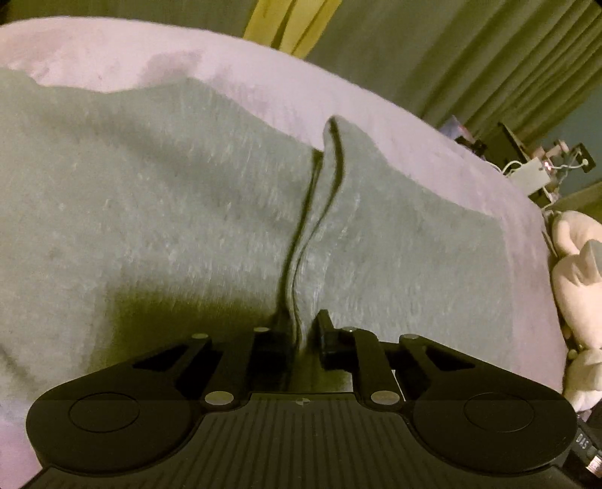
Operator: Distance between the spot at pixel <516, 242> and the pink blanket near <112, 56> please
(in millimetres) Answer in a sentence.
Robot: The spot at pixel <516, 242> and the pink blanket near <112, 56> sit about 673 mm from each other.
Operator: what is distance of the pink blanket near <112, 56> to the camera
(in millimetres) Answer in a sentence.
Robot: The estimated depth of the pink blanket near <112, 56> from the camera is 196 mm.
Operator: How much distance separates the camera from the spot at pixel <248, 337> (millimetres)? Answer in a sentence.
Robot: The distance between the lens and the spot at pixel <248, 337> is 97 mm.
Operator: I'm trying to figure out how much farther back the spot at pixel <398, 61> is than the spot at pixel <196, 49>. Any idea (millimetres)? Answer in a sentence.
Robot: Compared with the spot at pixel <196, 49>, the spot at pixel <398, 61> is farther from the lens by 672 mm.
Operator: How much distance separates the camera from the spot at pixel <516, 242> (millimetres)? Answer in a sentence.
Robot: The estimated depth of the spot at pixel <516, 242> from the camera is 424 mm.
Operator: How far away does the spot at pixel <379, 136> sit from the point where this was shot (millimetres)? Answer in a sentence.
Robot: The spot at pixel <379, 136> has a depth from the camera of 346 mm.
